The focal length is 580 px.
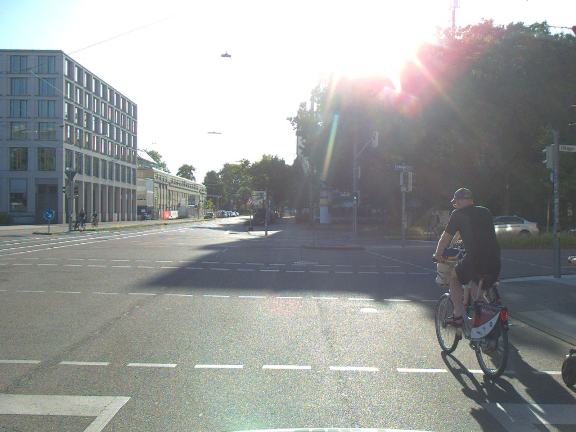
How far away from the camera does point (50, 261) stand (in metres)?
17.5

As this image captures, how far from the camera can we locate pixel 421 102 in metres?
41.8

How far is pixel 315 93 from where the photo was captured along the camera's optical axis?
51084mm

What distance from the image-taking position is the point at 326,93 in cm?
5027

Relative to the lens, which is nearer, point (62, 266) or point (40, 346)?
point (40, 346)

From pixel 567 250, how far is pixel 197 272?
15478 millimetres

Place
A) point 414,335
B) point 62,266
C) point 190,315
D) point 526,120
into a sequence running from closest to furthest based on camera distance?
1. point 414,335
2. point 190,315
3. point 62,266
4. point 526,120

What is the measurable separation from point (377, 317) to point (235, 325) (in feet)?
7.66

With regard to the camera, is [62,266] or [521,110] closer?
[62,266]

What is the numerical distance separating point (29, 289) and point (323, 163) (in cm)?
3803

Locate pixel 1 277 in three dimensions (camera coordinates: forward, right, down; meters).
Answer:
(13.39, -6.46, 1.33)

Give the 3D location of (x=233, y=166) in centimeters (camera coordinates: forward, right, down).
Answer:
(7934, -743, -647)

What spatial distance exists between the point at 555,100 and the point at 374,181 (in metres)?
14.3

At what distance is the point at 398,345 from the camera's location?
716 centimetres

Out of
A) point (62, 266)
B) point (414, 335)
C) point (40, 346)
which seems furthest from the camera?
point (62, 266)

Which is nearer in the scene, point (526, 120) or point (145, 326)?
point (145, 326)

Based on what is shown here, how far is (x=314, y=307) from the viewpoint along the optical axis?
32.7 feet

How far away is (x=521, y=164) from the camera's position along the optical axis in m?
42.2

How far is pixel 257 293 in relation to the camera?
38.0 feet

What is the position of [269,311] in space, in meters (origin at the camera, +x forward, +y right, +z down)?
(9.52, -0.30, 1.49)

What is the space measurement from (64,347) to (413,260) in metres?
14.4

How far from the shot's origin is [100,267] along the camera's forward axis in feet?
52.8

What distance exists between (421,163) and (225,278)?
31.2 meters
